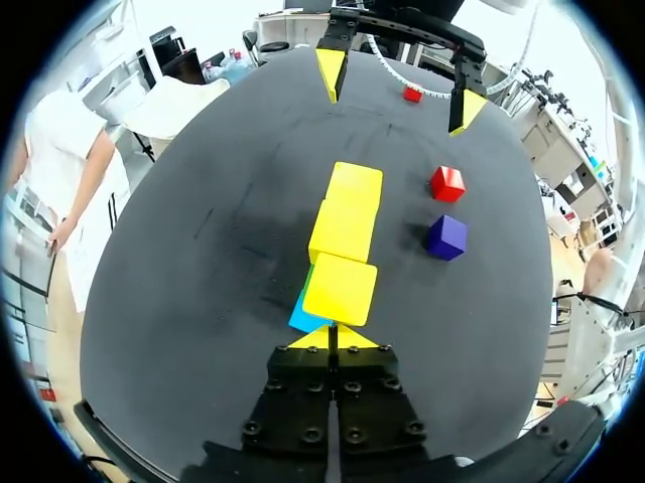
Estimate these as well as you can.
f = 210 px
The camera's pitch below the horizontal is 68 degrees.
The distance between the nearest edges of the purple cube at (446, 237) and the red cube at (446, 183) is 0.041 metres.
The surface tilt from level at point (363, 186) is 1 degree.
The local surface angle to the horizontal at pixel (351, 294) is 0 degrees.
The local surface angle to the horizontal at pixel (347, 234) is 1 degree.
